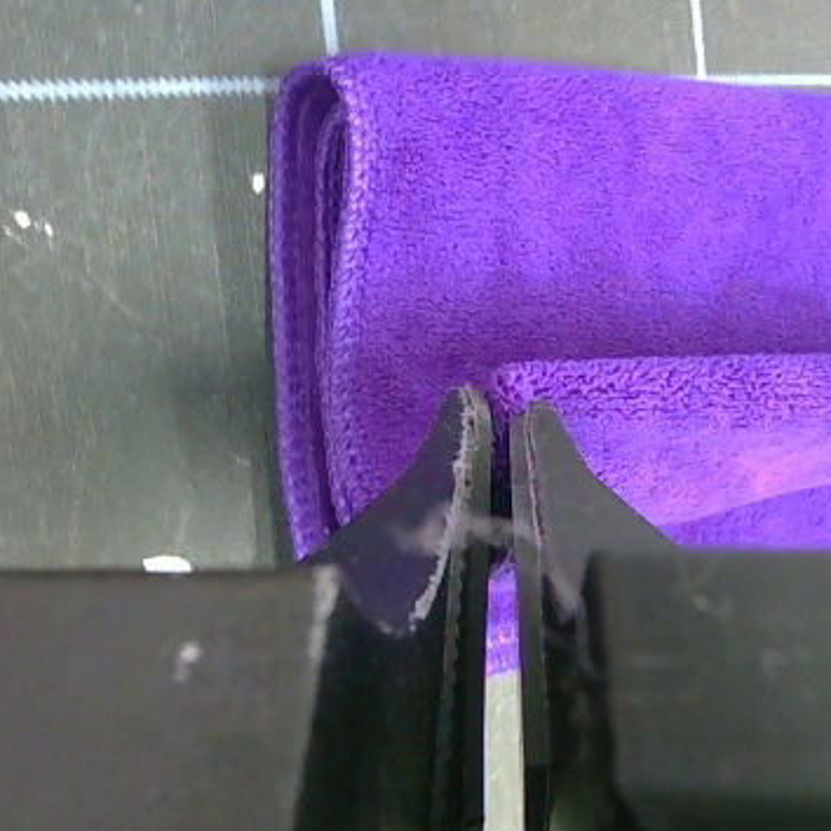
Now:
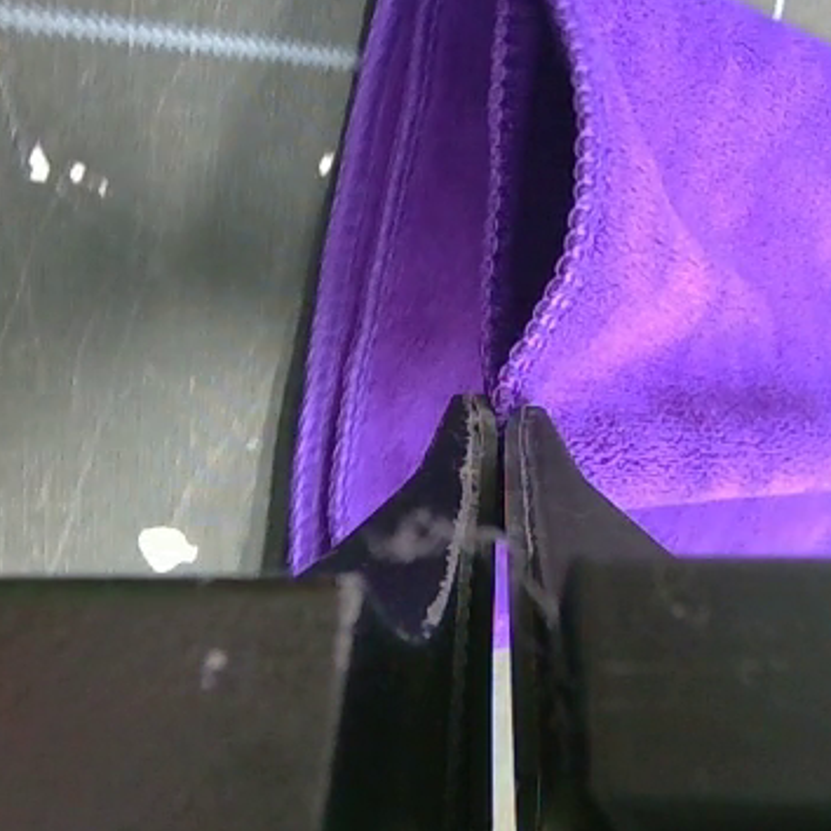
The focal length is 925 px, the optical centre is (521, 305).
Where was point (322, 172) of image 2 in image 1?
[257, 190]
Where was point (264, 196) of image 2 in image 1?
[203, 218]
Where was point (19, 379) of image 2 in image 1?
[0, 414]
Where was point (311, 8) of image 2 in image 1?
[212, 46]
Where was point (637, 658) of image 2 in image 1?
on the gripper
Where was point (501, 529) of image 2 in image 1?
on the gripper
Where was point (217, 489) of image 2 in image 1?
[214, 509]
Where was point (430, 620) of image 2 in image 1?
on the gripper
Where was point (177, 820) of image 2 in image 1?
on the gripper
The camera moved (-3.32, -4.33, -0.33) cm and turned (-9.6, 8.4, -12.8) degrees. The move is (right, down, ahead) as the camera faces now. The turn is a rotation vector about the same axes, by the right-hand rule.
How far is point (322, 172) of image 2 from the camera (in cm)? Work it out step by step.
Same point in image 1: (257, 190)
Lens distortion: small
Corrected for the turn = (257, 190) rotated by (9.6, -8.4, 12.8) degrees = (143, -61)
Shift in y = -61 - 172 = -233 px
Pixels from centre = -61 - 305 = -366 px
Depth = (focal length · move down - pixels from centre · move ahead) / shift = (925 · (-4.33) - (-366) · (-0.33)) / (-233) = (-4005.25 - 120.78) / (-233) = -4126.03 / (-233) = 17.7 cm
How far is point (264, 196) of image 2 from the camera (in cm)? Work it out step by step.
Same point in image 1: (203, 218)
Lens distortion: small
Corrected for the turn = (203, 218) rotated by (9.6, -8.4, 12.8) degrees = (76, -45)
Shift in y = -45 - 196 = -241 px
Pixels from centre = -45 - 305 = -350 px
Depth = (focal length · move down - pixels from centre · move ahead) / shift = (925 · (-4.33) - (-350) · (-0.33)) / (-241) = (-4005.25 - 115.5) / (-241) = -4120.75 / (-241) = 17.1 cm
